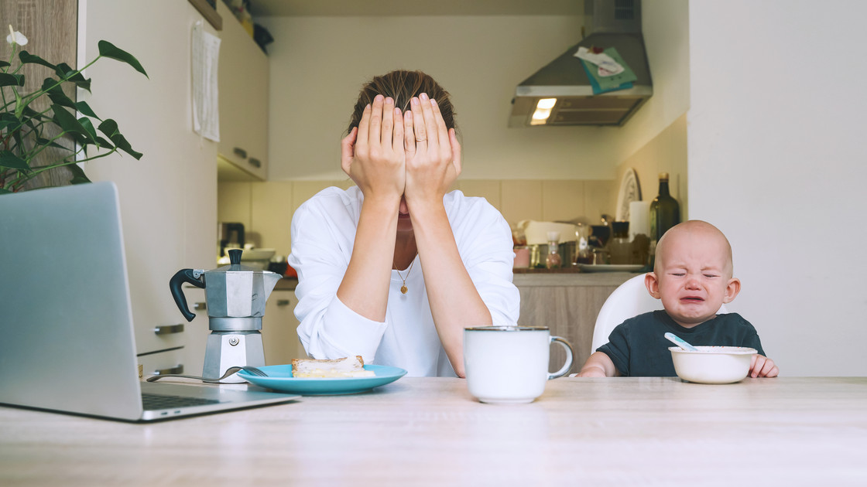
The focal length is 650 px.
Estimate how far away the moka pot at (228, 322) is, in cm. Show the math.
Endpoints: (184, 268), (224, 377)
Real size ≈ 16.7 cm
Apparent size = sqrt((224 - 184)^2 + (377 - 268)^2) = 116 px
Distance from the camera = focal length * real size / apparent size = 650 * 16.7 / 116 = 93.6 cm
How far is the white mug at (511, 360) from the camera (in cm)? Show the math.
Endpoints: (463, 360), (573, 360)
Real size ≈ 10.9 cm
Apparent size = 573 - 463 = 110 px
Distance from the camera = focal length * real size / apparent size = 650 * 10.9 / 110 = 64.4 cm
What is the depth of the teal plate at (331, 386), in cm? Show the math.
Endpoints: (237, 375), (405, 375)
Real size ≈ 18.6 cm
Apparent size = 405 - 237 = 168 px
Distance from the camera = focal length * real size / apparent size = 650 * 18.6 / 168 = 72.0 cm
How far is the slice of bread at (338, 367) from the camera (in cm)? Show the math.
Endpoints: (292, 375), (374, 372)
Real size ≈ 9.9 cm
Apparent size = sqrt((374 - 292)^2 + (375 - 372)^2) = 82 px
Distance from the camera = focal length * real size / apparent size = 650 * 9.9 / 82 = 78.5 cm
